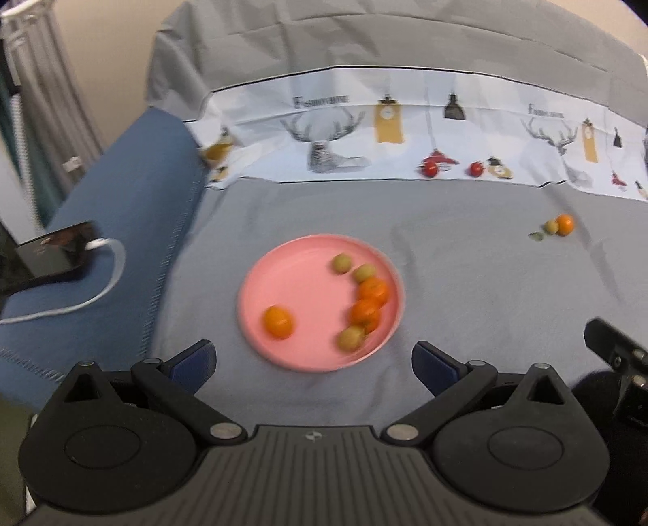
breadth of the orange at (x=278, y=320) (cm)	4
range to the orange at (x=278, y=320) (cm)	34
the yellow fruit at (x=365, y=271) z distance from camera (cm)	39
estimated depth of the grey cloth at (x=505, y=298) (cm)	36
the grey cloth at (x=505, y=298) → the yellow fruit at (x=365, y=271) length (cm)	20
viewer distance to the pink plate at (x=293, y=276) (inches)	16
